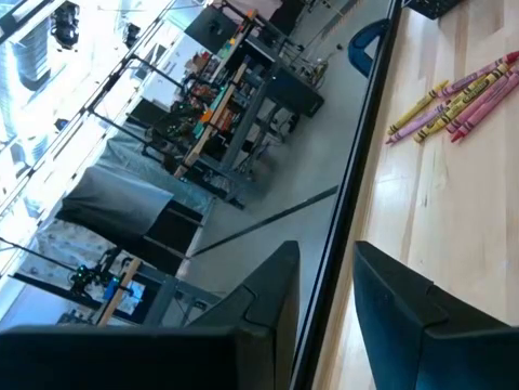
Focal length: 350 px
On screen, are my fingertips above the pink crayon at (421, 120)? No
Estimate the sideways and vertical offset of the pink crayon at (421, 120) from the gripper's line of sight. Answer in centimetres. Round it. 13 cm right, then 0 cm up
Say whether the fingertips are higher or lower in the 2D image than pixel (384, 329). Higher
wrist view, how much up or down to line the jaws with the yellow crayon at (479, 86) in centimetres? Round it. 4 cm up
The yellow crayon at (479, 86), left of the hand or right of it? Right
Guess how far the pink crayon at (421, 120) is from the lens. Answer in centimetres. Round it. 41 cm
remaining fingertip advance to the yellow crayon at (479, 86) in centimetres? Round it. 27 cm
